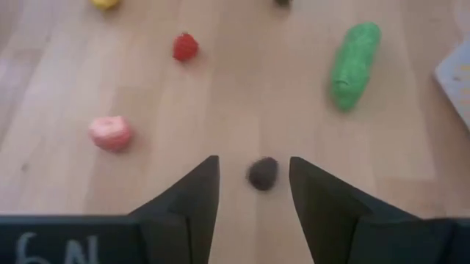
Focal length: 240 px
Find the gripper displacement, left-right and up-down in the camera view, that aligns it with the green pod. Right by 0.093 meters / up by 0.048 meters
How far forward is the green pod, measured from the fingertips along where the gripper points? 0.116 meters
